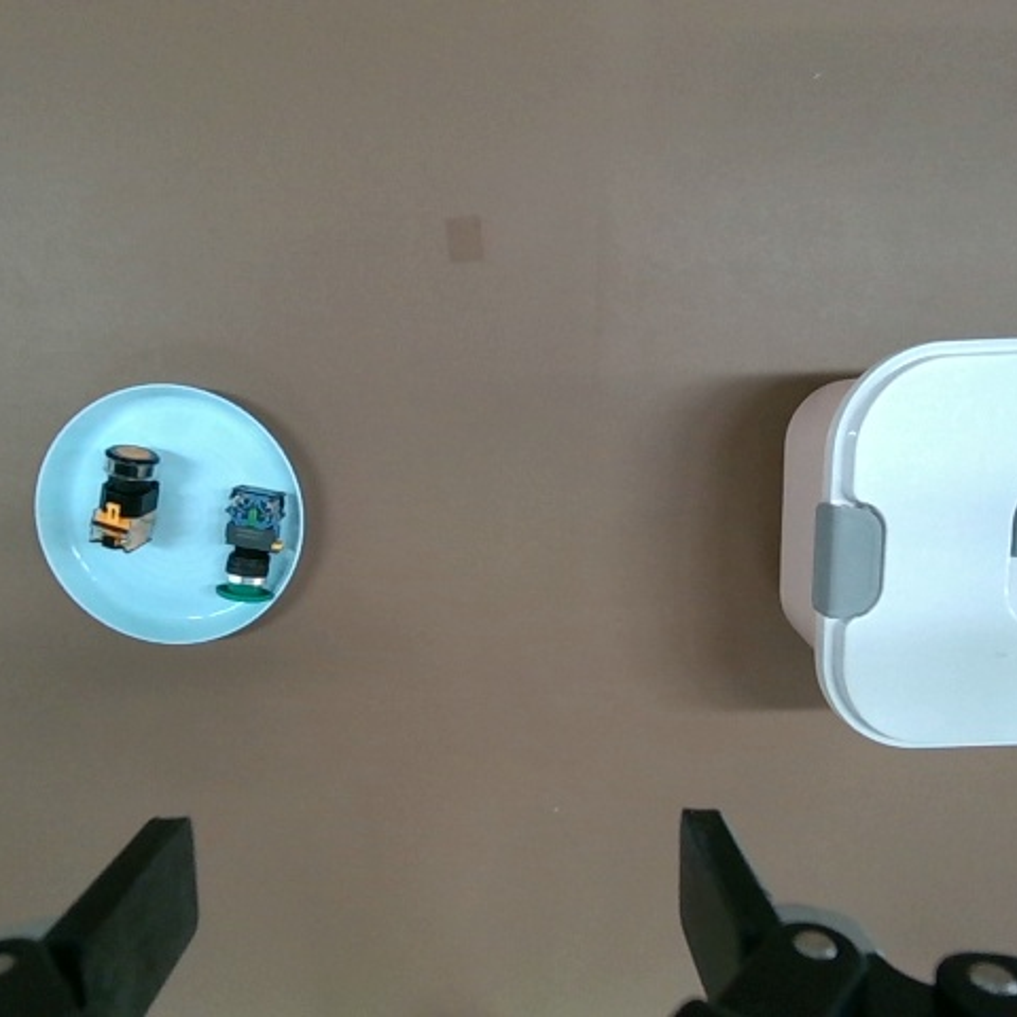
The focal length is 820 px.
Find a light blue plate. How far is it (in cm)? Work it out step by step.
Pixel: (155, 594)
Edge pixels: (37, 513), (301, 513)
Size in the image = 301 − 37 = 264 px
Physical size ≈ 18.4 cm
Depth = focal length × physical size ÷ size in the image = 820 × 18.4 ÷ 264 = 57.2 cm
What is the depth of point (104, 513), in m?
0.552
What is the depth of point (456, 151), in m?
0.556
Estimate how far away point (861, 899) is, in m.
0.672
